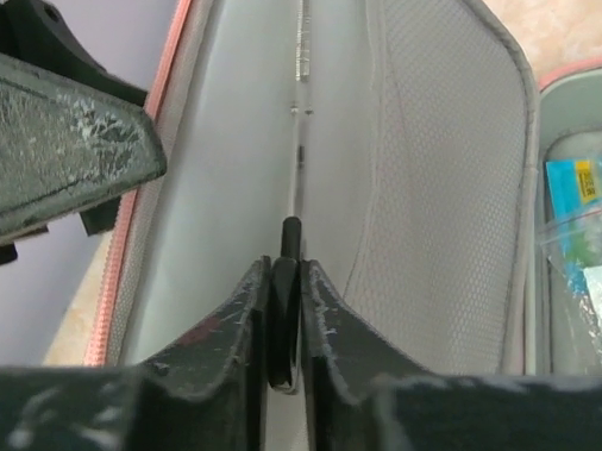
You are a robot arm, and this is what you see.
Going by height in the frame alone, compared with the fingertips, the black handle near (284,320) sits lower.
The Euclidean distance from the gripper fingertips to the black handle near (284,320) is 27 mm.
